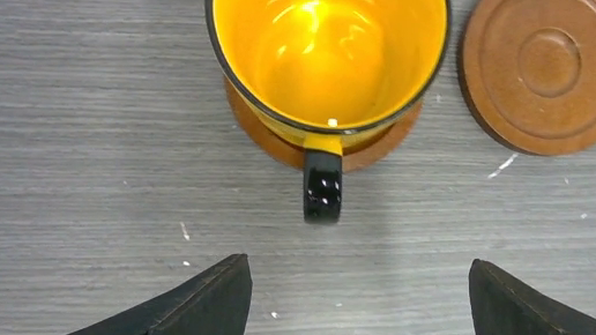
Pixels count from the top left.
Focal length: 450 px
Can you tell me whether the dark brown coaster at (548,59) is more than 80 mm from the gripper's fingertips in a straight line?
Yes
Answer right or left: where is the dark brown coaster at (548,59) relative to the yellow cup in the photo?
Right
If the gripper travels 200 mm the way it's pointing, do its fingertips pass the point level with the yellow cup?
Yes
